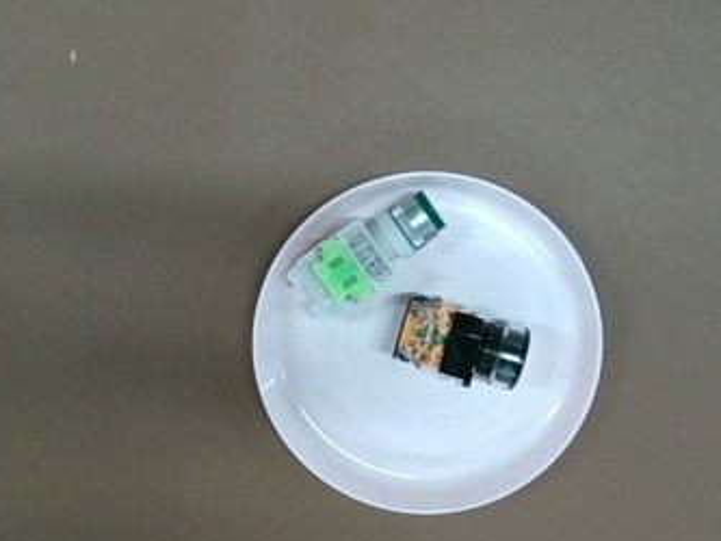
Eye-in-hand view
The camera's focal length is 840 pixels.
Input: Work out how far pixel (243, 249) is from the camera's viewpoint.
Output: Pixel (243, 249) sits 45.3 centimetres from the camera.
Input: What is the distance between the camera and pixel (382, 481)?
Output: The range from the camera to pixel (382, 481) is 45.7 centimetres.
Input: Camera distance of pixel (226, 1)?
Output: In camera coordinates, pixel (226, 1) has a depth of 43.8 centimetres.
